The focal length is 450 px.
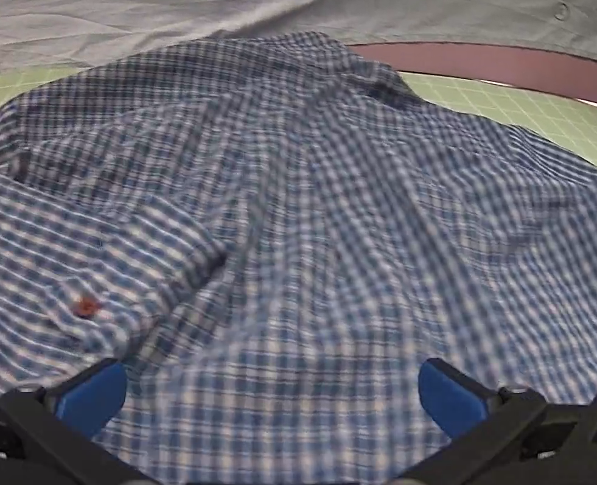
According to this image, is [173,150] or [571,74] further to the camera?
[571,74]

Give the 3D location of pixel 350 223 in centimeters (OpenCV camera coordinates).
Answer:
(3.1, -1.1, 27.2)

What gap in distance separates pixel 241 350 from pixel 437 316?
104 mm

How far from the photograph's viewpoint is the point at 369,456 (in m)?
0.173

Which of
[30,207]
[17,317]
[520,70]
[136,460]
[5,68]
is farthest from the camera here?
[520,70]

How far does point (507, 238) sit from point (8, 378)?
30.2cm

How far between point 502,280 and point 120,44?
47.5cm

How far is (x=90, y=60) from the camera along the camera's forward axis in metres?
0.476

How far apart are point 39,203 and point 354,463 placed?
0.223 m

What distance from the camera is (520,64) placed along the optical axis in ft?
1.780

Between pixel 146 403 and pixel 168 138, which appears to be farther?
pixel 168 138

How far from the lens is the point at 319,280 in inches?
9.08

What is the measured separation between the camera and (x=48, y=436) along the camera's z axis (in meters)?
0.066

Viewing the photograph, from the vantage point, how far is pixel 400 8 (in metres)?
0.498

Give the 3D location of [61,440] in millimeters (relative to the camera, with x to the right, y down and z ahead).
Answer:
(-41, 35, 66)

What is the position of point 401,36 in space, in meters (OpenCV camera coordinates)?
(0.131, -0.255, 0.515)

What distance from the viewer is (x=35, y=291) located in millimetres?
212

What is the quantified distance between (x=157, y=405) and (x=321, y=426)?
7.0 cm

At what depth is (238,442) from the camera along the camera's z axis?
0.567 ft

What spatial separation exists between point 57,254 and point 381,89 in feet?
1.055

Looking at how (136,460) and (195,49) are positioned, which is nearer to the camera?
(136,460)

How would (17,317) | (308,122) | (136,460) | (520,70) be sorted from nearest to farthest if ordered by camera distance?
(136,460)
(17,317)
(308,122)
(520,70)

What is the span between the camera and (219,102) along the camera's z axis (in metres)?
0.344
